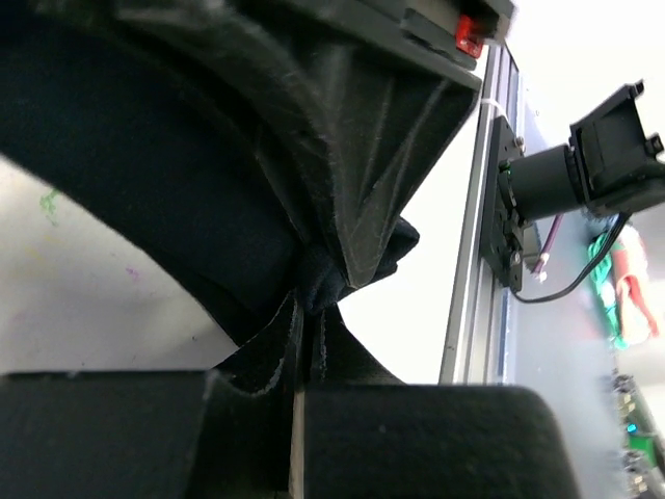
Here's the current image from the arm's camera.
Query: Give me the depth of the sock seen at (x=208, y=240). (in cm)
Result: About 14.1cm
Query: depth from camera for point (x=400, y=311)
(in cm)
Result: About 23.5cm
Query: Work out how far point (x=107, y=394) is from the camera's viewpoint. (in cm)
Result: About 3.2cm
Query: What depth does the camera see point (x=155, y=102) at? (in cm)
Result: About 13.9cm
